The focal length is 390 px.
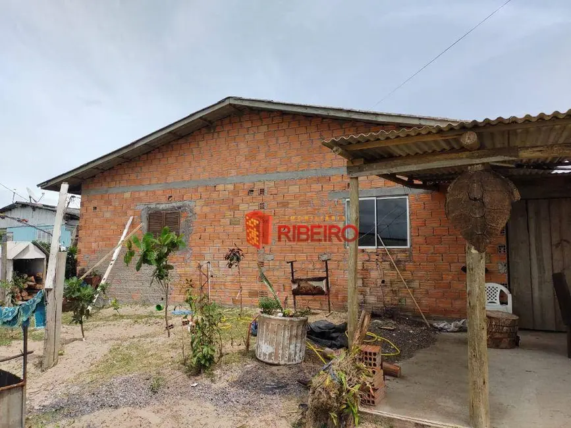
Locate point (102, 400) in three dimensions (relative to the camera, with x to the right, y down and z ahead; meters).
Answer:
(-2.16, 2.19, 4.55)

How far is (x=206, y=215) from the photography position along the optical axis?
9.93 meters

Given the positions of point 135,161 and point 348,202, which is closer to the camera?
point 348,202

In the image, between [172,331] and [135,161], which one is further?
[135,161]

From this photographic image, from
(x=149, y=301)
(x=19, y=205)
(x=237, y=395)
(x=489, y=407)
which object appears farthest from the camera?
(x=19, y=205)

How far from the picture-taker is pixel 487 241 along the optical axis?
3508mm

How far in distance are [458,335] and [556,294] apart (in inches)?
70.7

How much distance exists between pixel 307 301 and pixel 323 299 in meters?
0.37

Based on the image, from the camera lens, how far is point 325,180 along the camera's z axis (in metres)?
8.58

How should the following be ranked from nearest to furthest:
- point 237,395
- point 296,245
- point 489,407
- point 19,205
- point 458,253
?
point 489,407 < point 237,395 < point 458,253 < point 296,245 < point 19,205

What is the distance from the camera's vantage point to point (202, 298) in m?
5.55

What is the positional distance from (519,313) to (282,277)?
4.75 metres

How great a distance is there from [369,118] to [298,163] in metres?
1.91

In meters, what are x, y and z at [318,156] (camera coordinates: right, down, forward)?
(0.74, -1.30, 8.71)

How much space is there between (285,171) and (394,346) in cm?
468

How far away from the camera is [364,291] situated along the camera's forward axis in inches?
318

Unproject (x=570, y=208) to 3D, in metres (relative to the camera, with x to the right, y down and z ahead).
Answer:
(5.13, -0.10, 6.95)

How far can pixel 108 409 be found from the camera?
14.2 feet

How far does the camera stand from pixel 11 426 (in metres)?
3.66

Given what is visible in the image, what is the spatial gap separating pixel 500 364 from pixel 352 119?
5.30 metres

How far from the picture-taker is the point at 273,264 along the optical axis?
9.00 meters

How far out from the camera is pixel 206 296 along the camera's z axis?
18.7ft

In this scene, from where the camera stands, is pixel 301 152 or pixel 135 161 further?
pixel 135 161
